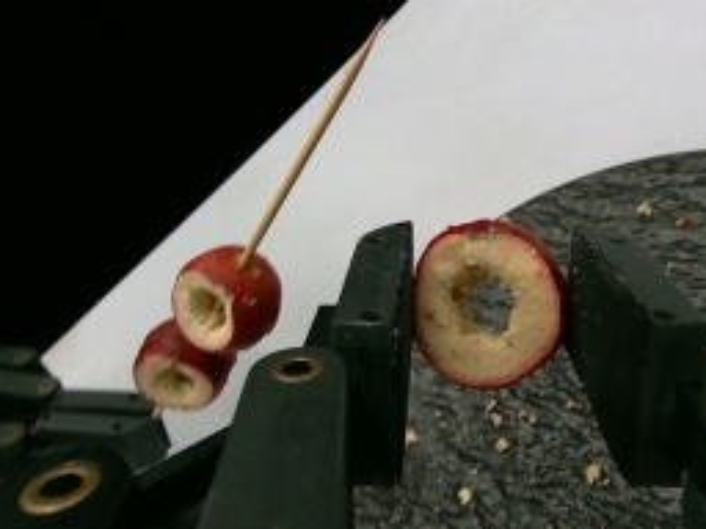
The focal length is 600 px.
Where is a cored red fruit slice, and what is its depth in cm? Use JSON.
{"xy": [453, 315], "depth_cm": 10.5}
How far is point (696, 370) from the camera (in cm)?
7.4
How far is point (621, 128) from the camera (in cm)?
27.0
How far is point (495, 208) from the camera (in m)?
0.281
